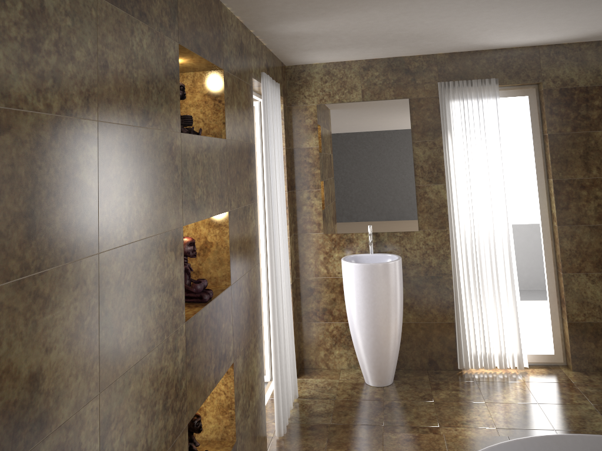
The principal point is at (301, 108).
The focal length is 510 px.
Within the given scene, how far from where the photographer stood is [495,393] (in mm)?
3520

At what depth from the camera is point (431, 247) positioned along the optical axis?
160 inches

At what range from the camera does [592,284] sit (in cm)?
384

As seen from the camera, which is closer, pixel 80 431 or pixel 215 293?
pixel 80 431

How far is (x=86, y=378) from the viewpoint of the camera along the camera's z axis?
1.27 m

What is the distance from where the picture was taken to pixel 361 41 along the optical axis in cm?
367

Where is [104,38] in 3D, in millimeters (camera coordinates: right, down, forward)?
(-567, -204, 1469)

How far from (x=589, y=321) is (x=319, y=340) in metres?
2.06

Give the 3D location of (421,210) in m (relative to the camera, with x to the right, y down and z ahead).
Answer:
(0.97, 0.82, 4.10)

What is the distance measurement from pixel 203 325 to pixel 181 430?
1.24 ft

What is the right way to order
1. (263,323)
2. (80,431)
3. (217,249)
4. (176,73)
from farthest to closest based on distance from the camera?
(263,323) → (217,249) → (176,73) → (80,431)

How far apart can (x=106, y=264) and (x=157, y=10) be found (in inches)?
35.6

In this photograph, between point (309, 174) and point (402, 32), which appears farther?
point (309, 174)

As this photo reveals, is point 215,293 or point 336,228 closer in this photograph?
point 215,293

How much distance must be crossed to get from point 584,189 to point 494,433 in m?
1.89

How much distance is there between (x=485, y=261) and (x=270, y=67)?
88.2 inches

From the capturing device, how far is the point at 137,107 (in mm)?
1642

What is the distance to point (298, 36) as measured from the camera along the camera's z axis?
3.43 metres

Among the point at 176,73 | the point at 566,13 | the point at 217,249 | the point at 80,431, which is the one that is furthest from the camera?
the point at 566,13

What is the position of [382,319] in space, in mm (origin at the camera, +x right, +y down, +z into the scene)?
(586, 1519, 3654)

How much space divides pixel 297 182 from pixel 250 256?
4.80ft

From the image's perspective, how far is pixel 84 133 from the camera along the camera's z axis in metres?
1.34

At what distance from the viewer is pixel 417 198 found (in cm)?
411
